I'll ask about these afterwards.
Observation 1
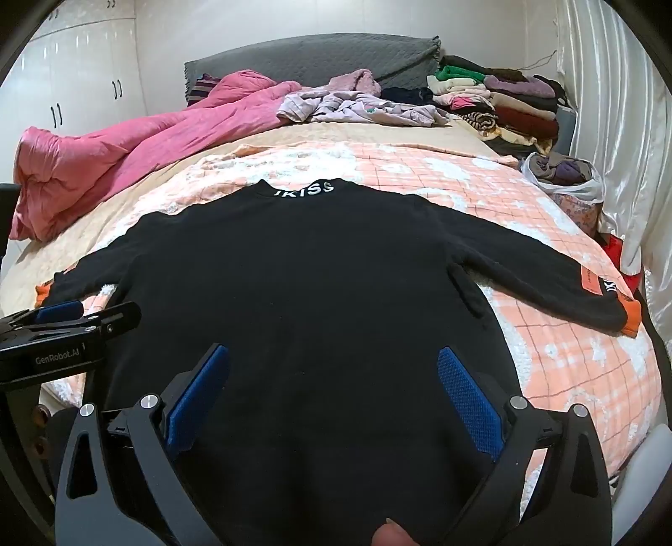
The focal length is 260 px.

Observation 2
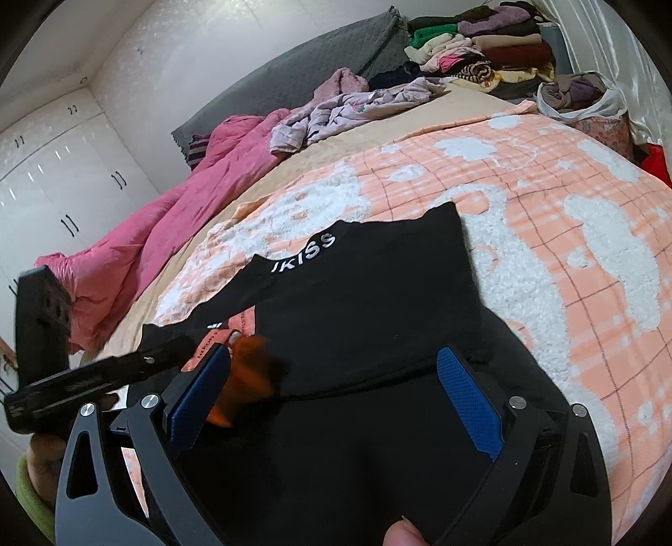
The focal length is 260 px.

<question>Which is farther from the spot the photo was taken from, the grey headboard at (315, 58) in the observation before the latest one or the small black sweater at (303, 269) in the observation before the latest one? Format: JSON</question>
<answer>{"value": "grey headboard"}</answer>
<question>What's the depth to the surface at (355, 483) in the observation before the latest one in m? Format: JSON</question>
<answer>{"value_m": 0.125}</answer>
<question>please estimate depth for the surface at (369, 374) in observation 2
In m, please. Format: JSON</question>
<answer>{"value_m": 0.176}</answer>
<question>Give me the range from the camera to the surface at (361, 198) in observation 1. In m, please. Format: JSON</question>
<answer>{"value_m": 0.359}</answer>
